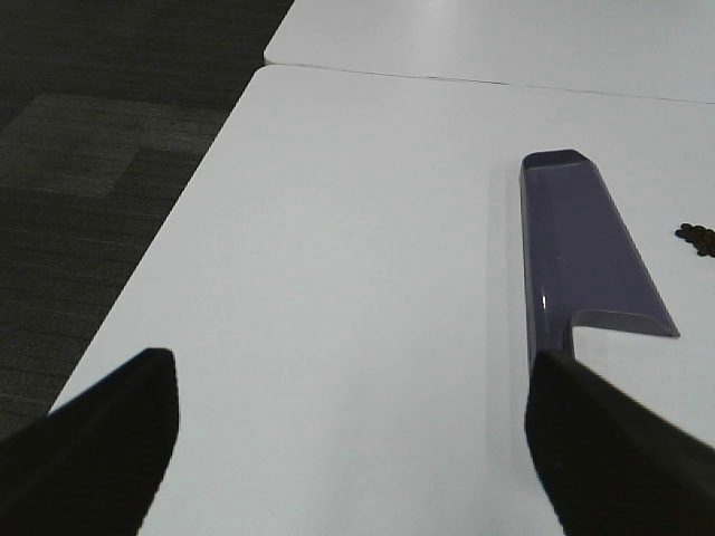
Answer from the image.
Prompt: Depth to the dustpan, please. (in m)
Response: Around 0.474 m

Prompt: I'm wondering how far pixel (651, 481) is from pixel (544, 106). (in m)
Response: Around 0.590 m

